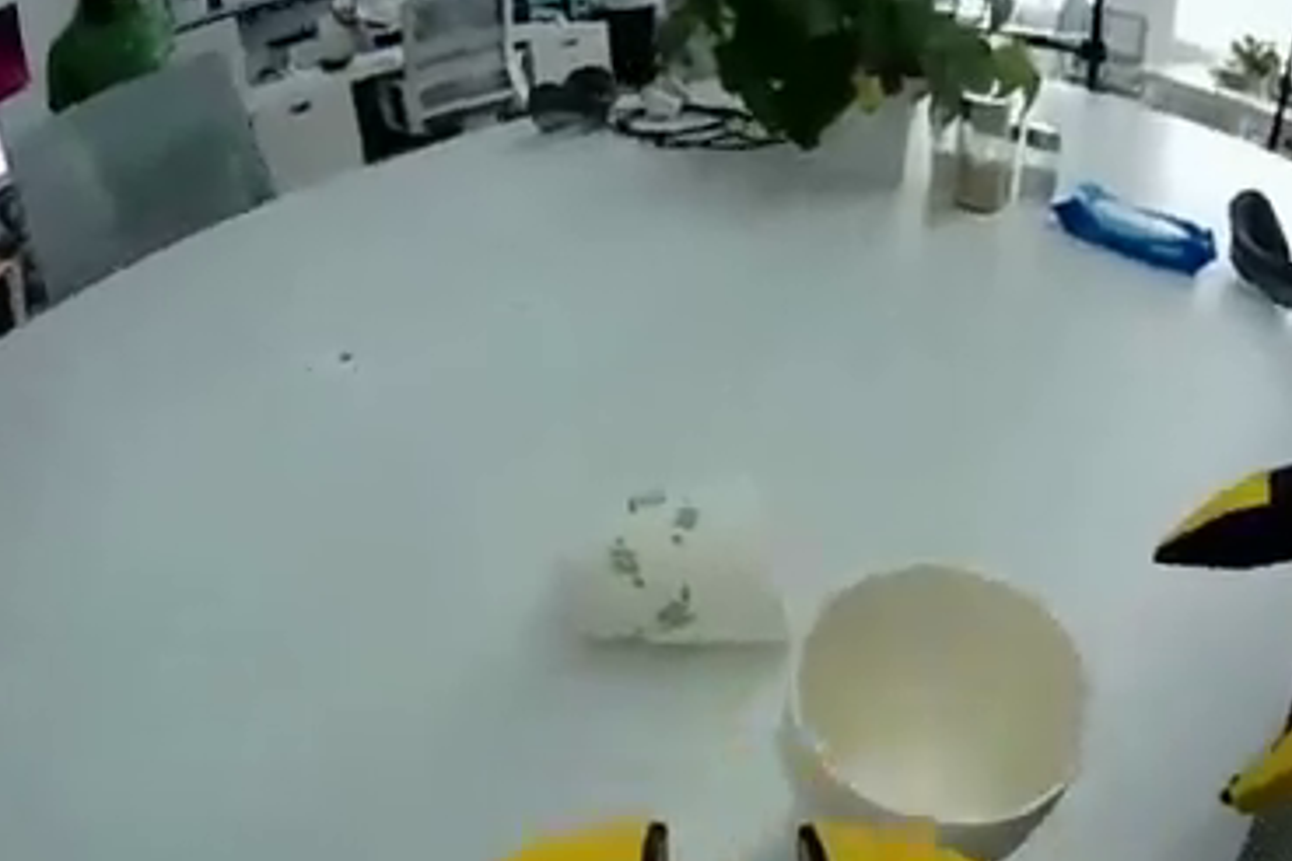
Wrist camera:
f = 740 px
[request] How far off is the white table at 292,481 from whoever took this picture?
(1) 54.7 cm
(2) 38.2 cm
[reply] 2
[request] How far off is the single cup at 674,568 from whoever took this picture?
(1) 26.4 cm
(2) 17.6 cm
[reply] 1
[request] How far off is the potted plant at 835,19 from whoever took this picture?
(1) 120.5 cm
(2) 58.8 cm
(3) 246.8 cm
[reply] 2
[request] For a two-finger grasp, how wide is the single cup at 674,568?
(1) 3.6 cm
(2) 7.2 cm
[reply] 2
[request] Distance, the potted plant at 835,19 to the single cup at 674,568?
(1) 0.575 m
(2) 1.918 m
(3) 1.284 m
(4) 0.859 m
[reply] 1
